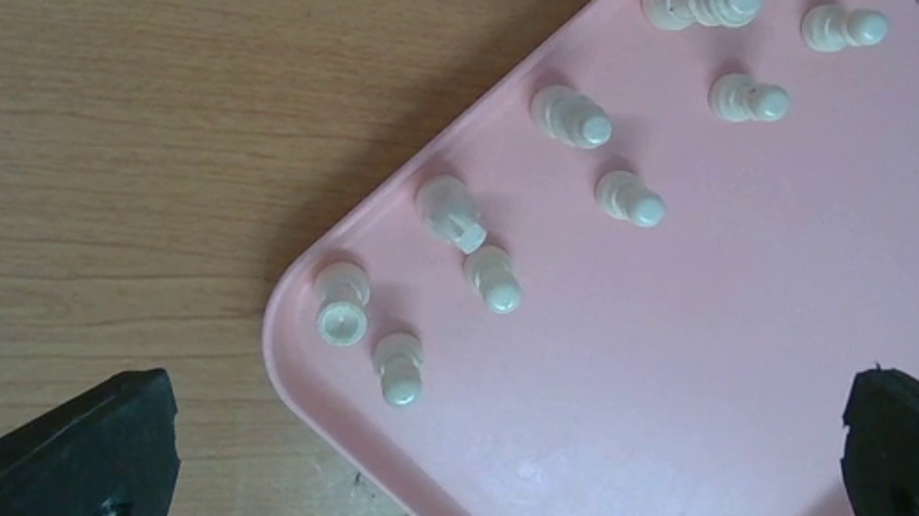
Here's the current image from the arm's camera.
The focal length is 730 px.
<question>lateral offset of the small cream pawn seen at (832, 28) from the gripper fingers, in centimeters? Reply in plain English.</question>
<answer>Roughly 10.6 cm right for the small cream pawn seen at (832, 28).</answer>
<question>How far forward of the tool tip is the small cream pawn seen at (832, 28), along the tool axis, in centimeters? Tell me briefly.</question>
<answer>About 16.1 cm along the axis.</answer>
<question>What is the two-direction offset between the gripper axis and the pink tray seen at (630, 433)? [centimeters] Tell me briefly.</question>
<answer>It's 4.3 cm right and 12.7 cm down.</answer>
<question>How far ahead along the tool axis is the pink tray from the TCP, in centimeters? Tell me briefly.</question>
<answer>12.0 cm forward.</answer>
